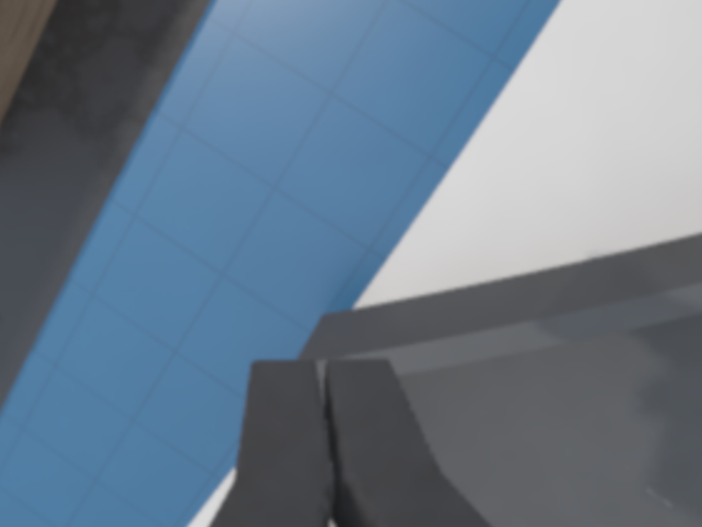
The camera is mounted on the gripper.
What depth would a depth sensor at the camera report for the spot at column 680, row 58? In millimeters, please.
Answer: 205 millimetres
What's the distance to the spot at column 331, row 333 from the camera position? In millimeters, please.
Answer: 227 millimetres
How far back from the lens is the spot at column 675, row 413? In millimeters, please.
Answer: 231 millimetres
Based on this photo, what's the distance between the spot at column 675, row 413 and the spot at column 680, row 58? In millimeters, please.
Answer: 93 millimetres
